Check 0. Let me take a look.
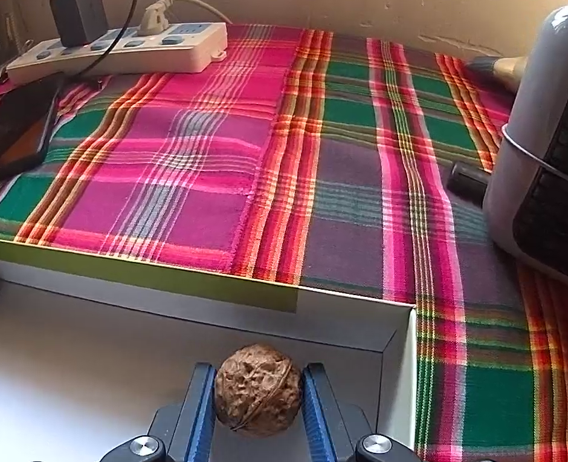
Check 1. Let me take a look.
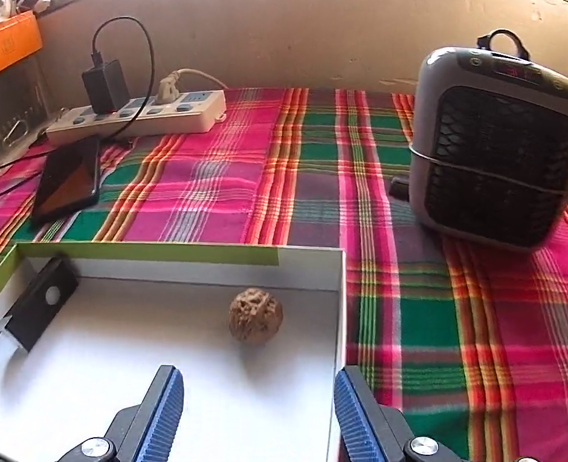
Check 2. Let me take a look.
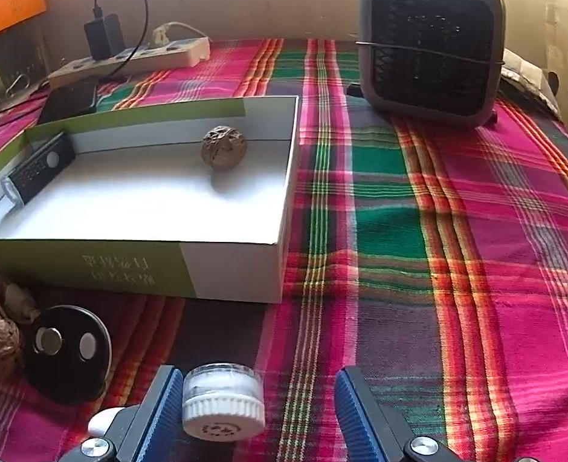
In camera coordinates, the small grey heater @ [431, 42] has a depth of 24.3 centimetres.
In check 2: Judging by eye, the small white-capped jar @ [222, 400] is 9.9 centimetres from the camera.
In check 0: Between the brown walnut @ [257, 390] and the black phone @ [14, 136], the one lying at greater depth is the black phone.
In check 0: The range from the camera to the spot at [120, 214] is 18.1 centimetres.
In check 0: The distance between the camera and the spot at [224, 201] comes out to 18.8 centimetres.
